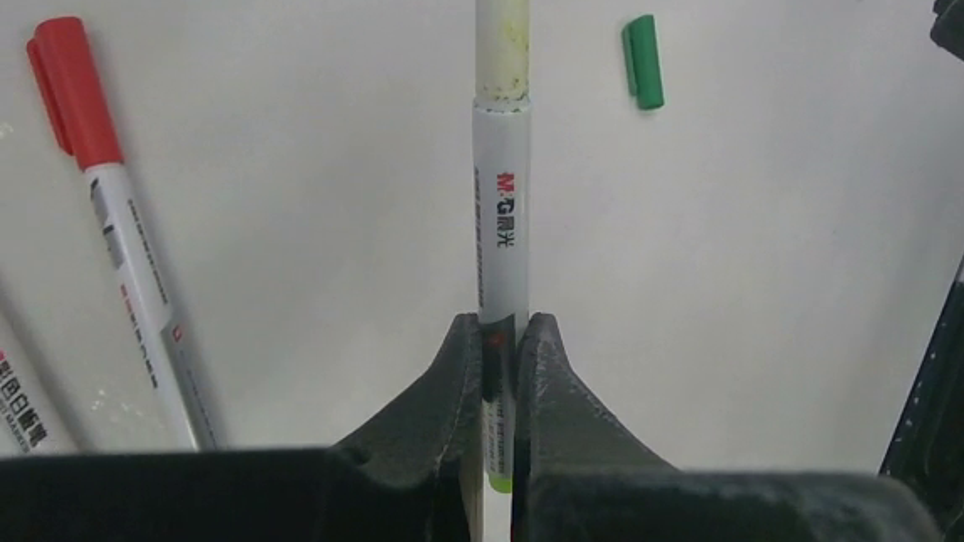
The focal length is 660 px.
[request] How long is the red cap @ (61, 61) at its longest point in inches? Number only.
[reply] 1.6
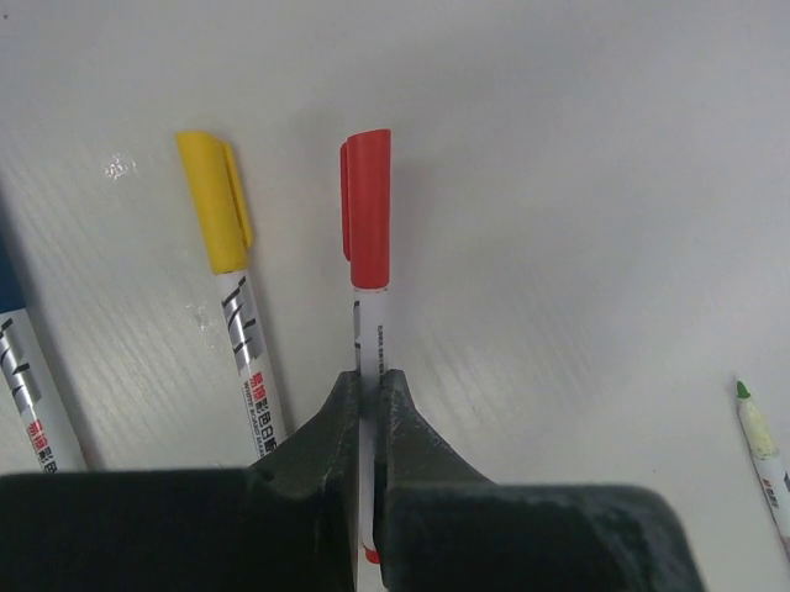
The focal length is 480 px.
[request] How long is the yellow cap @ (206, 157) at its longest point in inches? Number only.
[reply] 1.6
